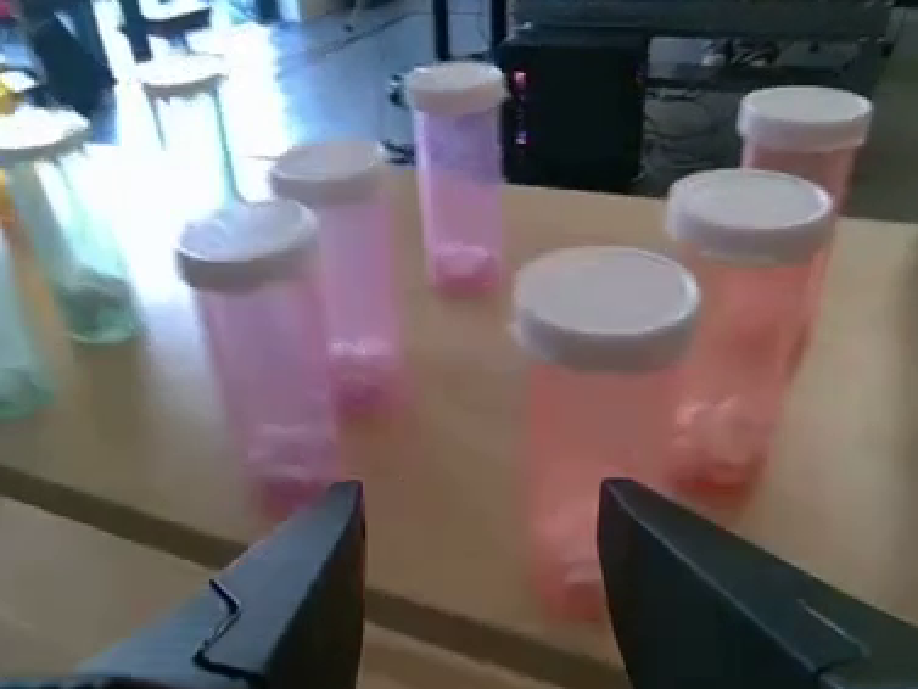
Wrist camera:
If the pink medicine bottle at (332, 176) were nudged slightly to the left from the camera's view, would the pink medicine bottle at (332, 176) and the white cap at (607, 300) end up closer together or further apart? -> further apart
Putting the white cap at (607, 300) and the pink medicine bottle at (332, 176) in a lunchbox without changing their sideways order in the image, on which side does the pink medicine bottle at (332, 176) end up: right or left? -> left
